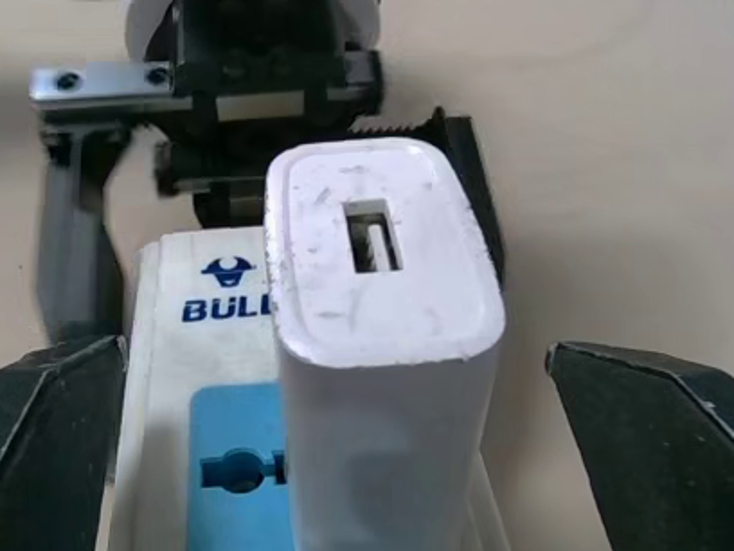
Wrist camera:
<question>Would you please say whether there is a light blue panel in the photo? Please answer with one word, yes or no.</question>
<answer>Yes</answer>
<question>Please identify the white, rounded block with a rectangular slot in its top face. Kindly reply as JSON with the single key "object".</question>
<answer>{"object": "USB charger"}</answer>
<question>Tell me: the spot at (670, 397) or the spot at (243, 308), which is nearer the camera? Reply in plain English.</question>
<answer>The spot at (670, 397) is closer.</answer>
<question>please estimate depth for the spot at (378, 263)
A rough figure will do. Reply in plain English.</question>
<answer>0.08 m.</answer>
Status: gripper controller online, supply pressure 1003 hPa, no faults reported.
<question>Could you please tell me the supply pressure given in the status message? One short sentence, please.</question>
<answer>The supply pressure is 1003 hPa.</answer>
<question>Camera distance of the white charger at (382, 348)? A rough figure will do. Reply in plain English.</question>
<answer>It's roughly 0.07 m from the lens.</answer>
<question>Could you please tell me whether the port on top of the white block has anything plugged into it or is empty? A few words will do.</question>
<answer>Empty, nothing plugged in</answer>
